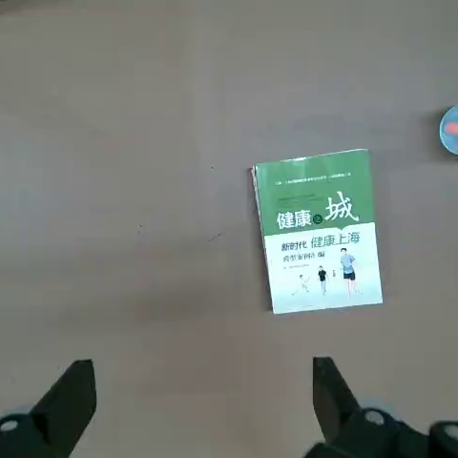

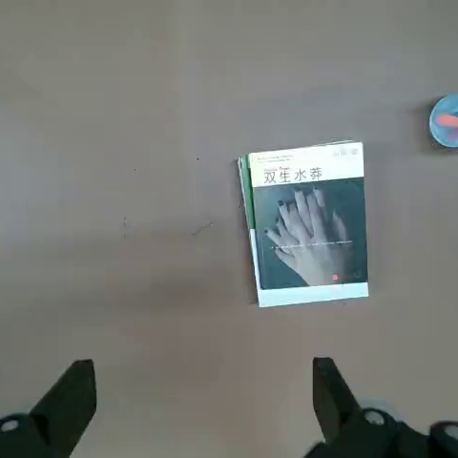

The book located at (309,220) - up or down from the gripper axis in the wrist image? Up.
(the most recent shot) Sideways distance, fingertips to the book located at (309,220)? 0.131 m right.
